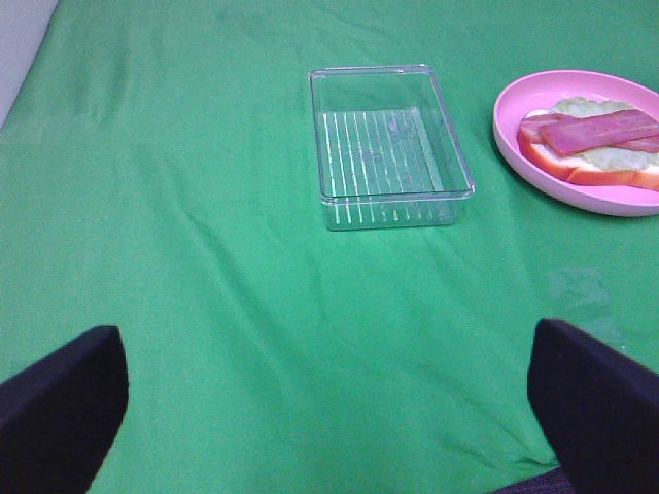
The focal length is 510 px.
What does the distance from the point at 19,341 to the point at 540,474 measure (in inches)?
15.16

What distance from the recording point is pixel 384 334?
1.304ft

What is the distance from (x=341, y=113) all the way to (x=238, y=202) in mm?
170

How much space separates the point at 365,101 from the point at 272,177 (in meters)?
0.15

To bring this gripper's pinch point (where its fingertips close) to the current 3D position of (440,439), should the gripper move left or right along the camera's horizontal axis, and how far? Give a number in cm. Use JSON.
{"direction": "right", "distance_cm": 7.7}

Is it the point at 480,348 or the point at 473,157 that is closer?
the point at 480,348

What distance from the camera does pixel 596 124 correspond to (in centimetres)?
52.3

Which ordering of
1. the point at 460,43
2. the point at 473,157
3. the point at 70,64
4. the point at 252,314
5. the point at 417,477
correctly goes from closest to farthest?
the point at 417,477
the point at 252,314
the point at 473,157
the point at 70,64
the point at 460,43

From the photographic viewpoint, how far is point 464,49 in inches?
26.07

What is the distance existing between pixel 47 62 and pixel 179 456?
512 millimetres

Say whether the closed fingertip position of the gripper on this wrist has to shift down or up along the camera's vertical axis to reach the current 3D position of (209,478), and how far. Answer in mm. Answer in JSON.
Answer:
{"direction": "down", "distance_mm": 132}

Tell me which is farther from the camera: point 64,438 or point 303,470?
point 303,470

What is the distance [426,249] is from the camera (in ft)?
1.48

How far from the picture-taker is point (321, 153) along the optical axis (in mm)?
523

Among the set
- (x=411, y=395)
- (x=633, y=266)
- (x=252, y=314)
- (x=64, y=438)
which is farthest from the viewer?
(x=633, y=266)

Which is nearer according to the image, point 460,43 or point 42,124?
point 42,124

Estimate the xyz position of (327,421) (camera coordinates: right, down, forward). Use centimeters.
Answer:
(0.0, 13.7, 35.5)

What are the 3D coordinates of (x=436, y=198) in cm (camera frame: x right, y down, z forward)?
(9.3, -2.2, 43.4)

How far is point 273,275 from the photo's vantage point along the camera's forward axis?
0.43 meters

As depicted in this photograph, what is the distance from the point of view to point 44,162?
513 mm

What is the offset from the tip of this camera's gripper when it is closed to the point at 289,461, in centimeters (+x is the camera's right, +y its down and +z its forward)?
(-2.5, 12.5, 21.7)

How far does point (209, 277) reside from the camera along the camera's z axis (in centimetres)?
42.8

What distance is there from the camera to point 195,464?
0.34 metres

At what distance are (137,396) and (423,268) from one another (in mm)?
246

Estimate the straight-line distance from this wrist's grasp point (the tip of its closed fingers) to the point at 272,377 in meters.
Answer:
0.27

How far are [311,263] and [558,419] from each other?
33.6 centimetres

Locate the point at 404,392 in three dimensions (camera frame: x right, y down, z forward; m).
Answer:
(0.055, 0.122, 0.369)
